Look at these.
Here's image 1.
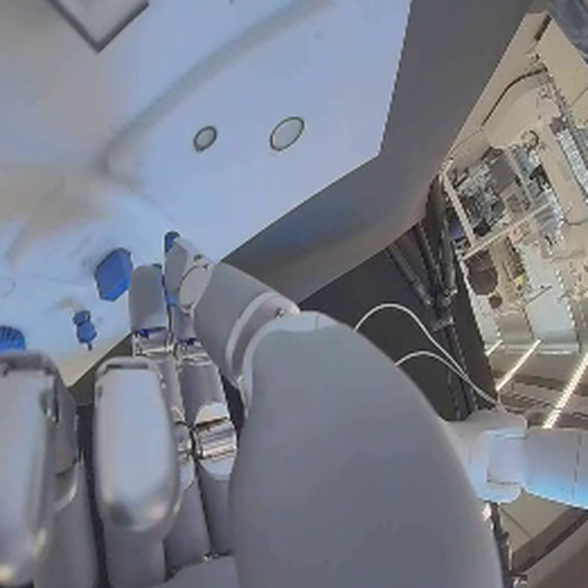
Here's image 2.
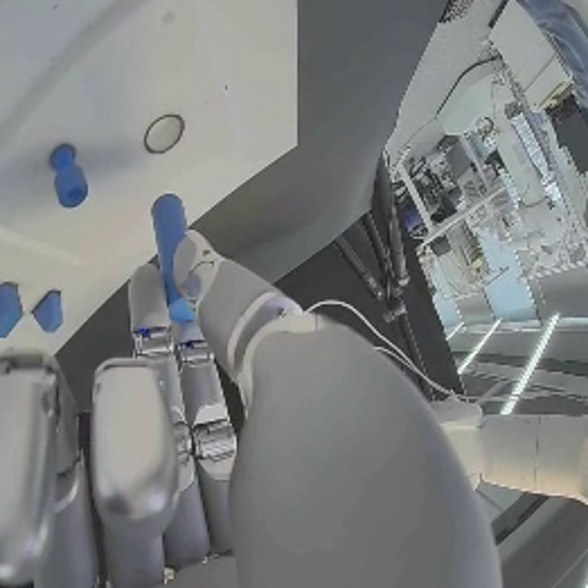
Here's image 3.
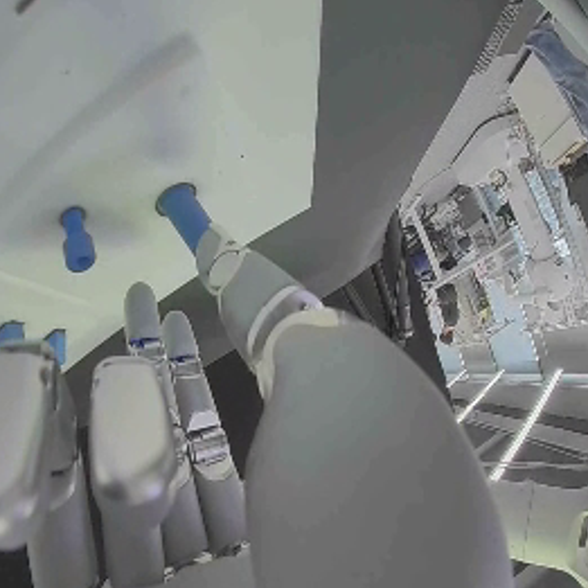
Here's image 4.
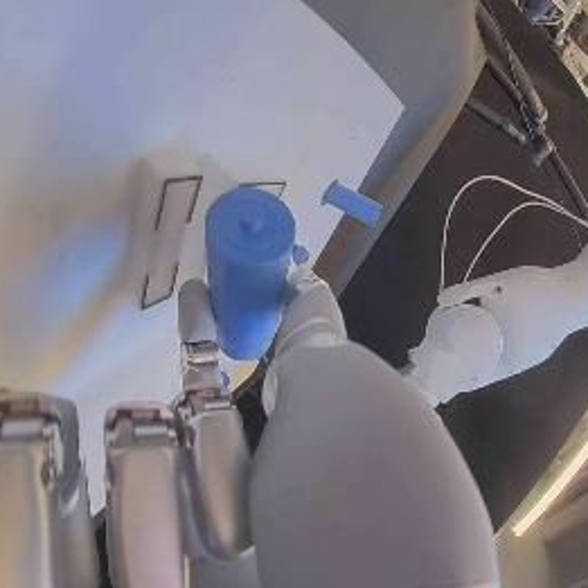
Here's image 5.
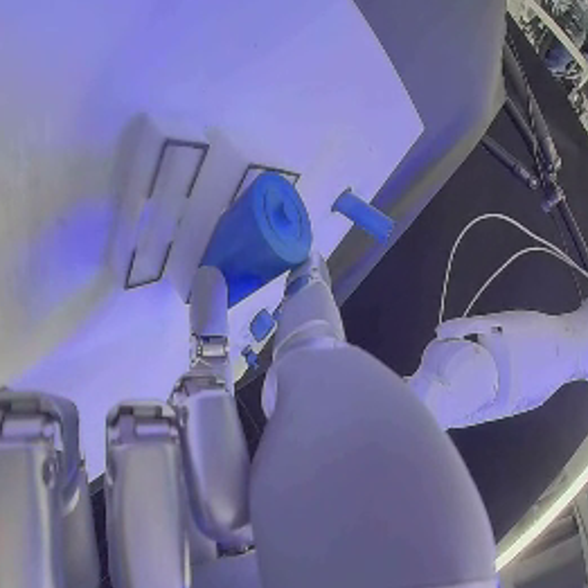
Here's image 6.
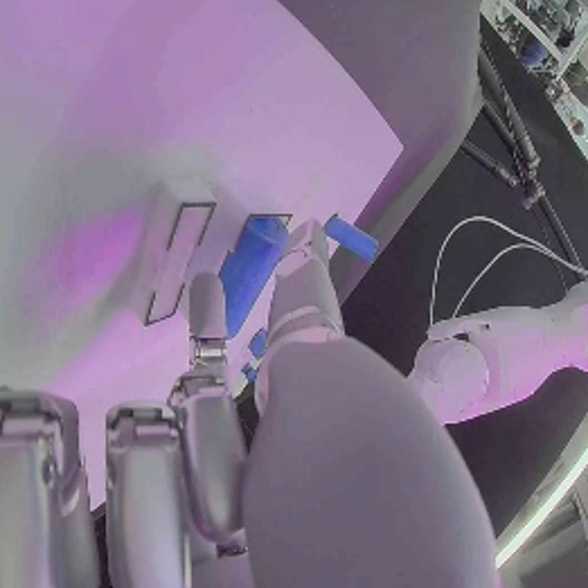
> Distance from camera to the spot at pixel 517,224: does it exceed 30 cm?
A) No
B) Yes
B)
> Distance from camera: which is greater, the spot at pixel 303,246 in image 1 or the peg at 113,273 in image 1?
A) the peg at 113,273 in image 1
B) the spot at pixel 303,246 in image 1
B)
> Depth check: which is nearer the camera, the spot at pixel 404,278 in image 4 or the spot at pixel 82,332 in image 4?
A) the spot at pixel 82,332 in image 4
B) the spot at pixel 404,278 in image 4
A)
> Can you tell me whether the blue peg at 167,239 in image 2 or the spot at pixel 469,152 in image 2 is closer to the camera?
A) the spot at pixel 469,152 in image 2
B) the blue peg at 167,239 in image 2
B)
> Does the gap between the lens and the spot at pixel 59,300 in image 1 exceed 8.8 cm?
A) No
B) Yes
B)
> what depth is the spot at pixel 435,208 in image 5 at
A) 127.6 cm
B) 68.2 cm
B)
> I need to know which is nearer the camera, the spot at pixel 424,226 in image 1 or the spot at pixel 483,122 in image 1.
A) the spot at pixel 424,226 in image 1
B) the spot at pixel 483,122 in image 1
A)
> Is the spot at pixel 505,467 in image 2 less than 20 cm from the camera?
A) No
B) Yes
A)
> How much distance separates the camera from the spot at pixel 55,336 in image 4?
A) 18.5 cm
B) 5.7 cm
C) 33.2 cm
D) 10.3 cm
D)
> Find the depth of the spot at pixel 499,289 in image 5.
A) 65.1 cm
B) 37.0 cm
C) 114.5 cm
A)
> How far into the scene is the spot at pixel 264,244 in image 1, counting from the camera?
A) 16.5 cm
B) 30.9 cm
B)
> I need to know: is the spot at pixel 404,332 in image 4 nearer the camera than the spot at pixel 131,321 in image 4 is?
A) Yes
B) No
B)
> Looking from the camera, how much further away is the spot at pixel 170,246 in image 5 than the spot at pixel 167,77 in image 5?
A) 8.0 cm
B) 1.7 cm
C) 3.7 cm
C)
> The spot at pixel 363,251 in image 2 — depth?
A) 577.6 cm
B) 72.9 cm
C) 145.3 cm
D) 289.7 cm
B)
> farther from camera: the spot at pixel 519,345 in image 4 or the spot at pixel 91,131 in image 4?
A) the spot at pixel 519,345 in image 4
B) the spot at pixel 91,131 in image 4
A)
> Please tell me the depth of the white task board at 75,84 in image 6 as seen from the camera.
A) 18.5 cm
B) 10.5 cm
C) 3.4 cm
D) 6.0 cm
D)
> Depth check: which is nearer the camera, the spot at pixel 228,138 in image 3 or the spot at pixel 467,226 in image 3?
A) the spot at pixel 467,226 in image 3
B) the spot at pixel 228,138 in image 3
B)
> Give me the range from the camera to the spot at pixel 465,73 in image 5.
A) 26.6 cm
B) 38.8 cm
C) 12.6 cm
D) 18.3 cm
A)
